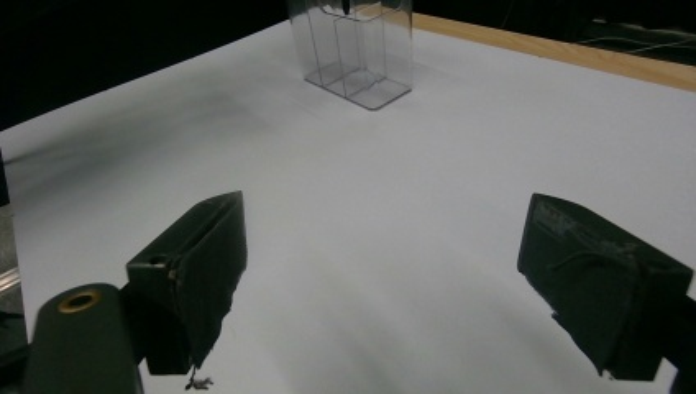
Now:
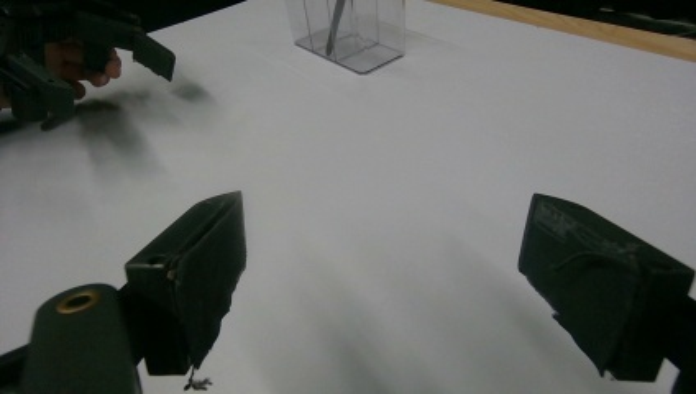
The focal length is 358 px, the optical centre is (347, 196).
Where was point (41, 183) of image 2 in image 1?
[65, 228]
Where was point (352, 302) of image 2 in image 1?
[381, 350]
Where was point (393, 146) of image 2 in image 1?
[408, 185]
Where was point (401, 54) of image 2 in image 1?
[409, 89]
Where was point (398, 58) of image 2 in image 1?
[406, 93]
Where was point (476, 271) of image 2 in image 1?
[501, 315]
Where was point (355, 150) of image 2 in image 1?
[371, 189]
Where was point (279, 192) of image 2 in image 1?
[301, 235]
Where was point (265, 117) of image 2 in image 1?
[280, 156]
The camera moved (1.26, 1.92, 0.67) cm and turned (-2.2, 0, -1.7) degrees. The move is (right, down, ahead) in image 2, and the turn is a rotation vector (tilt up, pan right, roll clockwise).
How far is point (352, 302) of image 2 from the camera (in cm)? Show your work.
Same point in image 1: (381, 350)
Lens distortion: small
With the camera's turn undone = (381, 350) rotated by (2.2, 0, 1.7) degrees = (376, 335)
Parallax in y = 335 - 302 = 33 px
Pixels from centre = 335 - 196 = 139 px
Depth = (focal length · move down - pixels from centre · move ahead) / parallax = (358 · 1.92 - 139 · 0.67) / 33 = (687.36 - 93.13) / 33 = 594.23 / 33 = 18.0 cm
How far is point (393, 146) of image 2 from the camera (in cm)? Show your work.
Same point in image 1: (408, 185)
Lens distortion: small
With the camera's turn undone = (408, 185) rotated by (2.2, 0, 1.7) degrees = (409, 173)
Parallax in y = 173 - 146 = 27 px
Pixels from centre = 173 - 196 = -23 px
Depth = (focal length · move down - pixels from centre · move ahead) / parallax = (358 · 1.92 - (-23) · 0.67) / 27 = (687.36 - (-15.41)) / 27 = 702.77 / 27 = 26.0 cm
